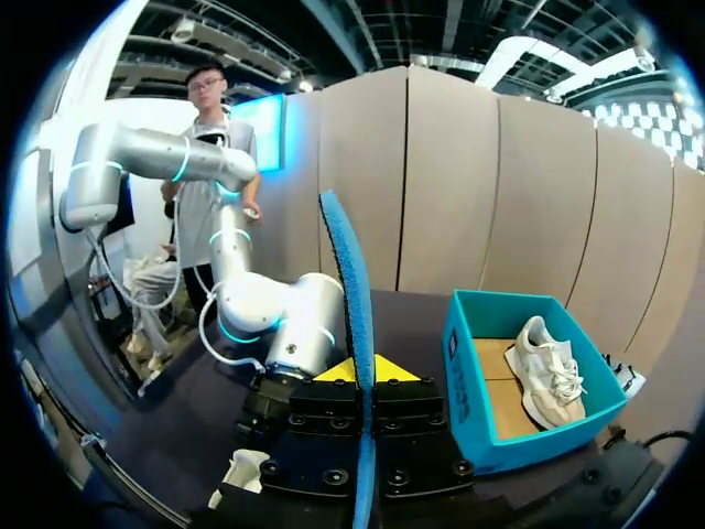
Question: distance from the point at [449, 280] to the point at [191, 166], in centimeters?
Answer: About 167.4 centimeters

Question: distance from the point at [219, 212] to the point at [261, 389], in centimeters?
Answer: About 42.2 centimeters

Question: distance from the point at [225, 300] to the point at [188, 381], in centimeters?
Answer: About 26.2 centimeters

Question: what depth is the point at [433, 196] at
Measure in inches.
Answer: About 54.3 inches

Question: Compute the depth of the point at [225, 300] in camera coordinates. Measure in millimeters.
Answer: About 327 millimeters

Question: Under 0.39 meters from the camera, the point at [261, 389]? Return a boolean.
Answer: True

